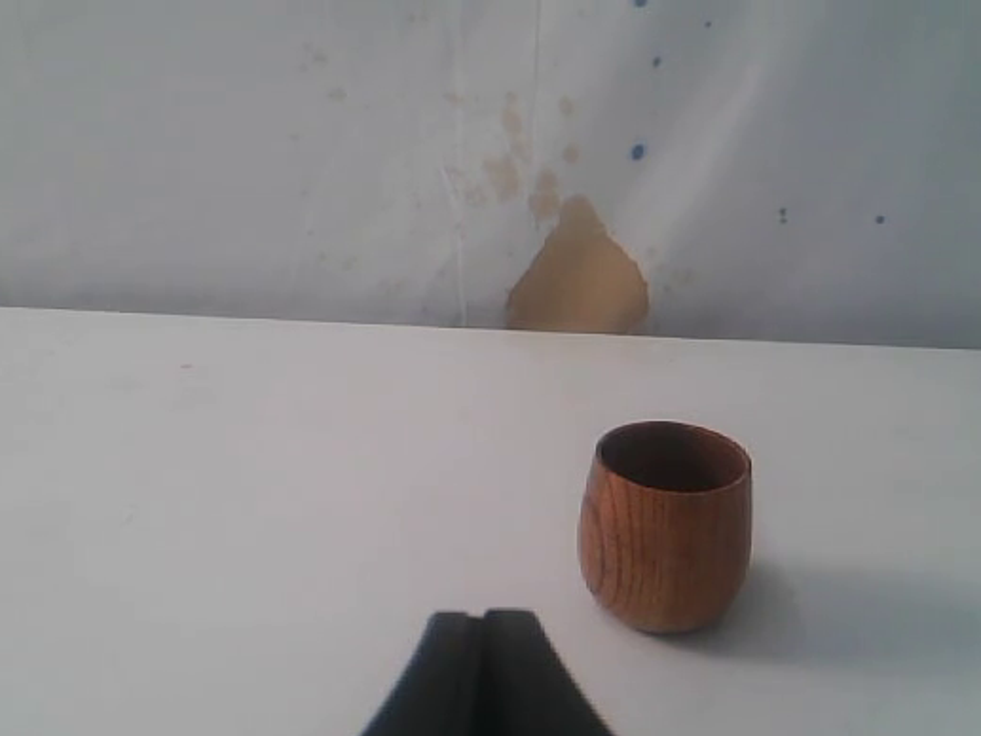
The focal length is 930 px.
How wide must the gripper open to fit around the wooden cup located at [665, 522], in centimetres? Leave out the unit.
7.2

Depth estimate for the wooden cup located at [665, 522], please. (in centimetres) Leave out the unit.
38.1

